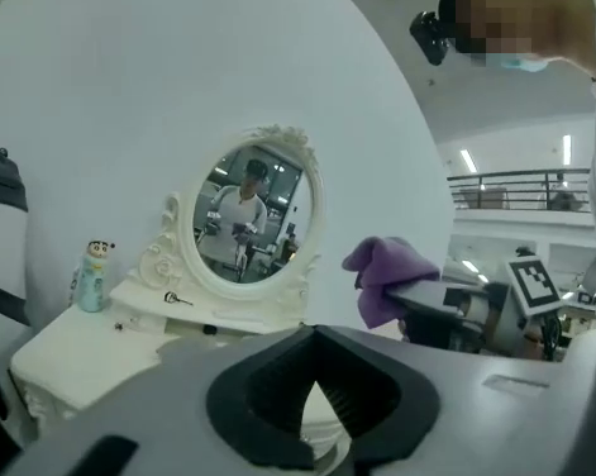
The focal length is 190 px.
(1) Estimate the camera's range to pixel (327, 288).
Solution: Looks like 34.6 in.
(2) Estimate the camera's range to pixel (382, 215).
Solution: Looks like 40.3 in.
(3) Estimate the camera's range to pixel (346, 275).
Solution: Looks like 36.5 in.
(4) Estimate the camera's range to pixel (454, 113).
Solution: Looks like 125.5 in.
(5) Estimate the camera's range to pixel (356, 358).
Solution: Looks like 2.9 in.
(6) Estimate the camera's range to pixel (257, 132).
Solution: Looks like 25.7 in.
